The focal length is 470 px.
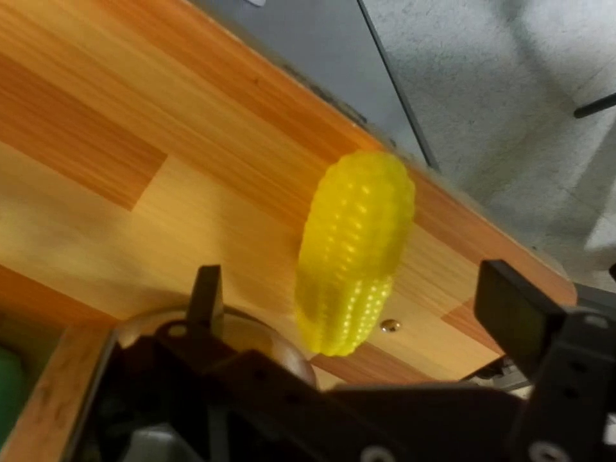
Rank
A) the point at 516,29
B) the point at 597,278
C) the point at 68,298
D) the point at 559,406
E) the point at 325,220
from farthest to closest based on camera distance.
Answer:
the point at 597,278, the point at 516,29, the point at 68,298, the point at 325,220, the point at 559,406

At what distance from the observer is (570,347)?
0.104 meters

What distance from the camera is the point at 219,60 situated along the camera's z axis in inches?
5.53

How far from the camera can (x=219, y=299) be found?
14.0 cm

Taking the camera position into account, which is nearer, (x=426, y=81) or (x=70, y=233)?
(x=70, y=233)

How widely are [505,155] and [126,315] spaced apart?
798 mm

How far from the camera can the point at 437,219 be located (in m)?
0.177

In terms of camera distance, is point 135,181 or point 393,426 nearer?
point 393,426

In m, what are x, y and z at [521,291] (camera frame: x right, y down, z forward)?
(0.061, 0.017, 0.140)

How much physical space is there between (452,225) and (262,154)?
0.075 metres

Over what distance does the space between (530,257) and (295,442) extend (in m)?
0.146

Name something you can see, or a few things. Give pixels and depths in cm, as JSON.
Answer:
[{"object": "desk", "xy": [75, 147], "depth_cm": 15.8}]

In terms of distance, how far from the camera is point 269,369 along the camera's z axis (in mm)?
91

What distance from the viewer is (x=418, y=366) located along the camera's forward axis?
0.752ft

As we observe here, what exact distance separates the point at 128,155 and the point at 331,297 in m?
0.085

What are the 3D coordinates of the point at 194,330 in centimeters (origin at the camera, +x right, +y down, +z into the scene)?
(-2.8, 2.4, 11.2)

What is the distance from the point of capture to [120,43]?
13.7cm

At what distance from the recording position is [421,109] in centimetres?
80.3
